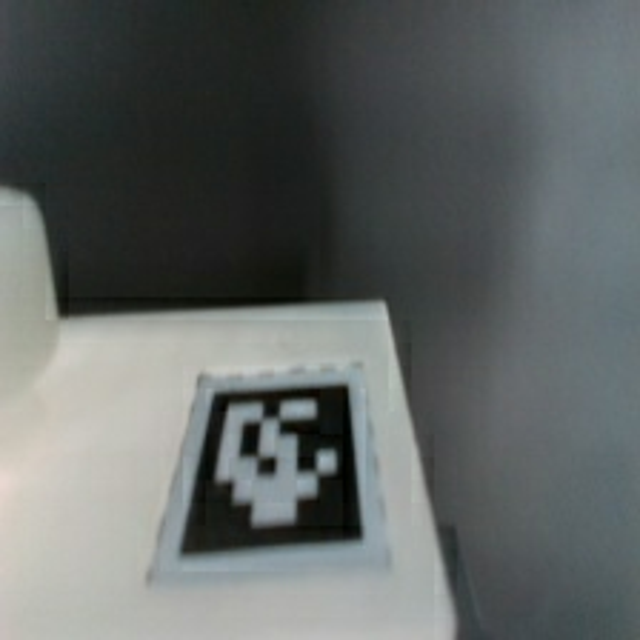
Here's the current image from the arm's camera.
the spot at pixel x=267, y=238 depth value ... 9.7 cm.
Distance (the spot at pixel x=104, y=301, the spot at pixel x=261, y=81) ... 4.4 cm.
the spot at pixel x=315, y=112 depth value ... 9.1 cm.
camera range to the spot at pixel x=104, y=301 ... 9.8 cm.
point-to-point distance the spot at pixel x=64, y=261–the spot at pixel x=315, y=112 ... 5.6 cm.
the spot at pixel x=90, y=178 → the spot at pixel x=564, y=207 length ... 10.1 cm.
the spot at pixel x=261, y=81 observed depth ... 8.9 cm.
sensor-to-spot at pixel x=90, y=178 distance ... 9.2 cm.
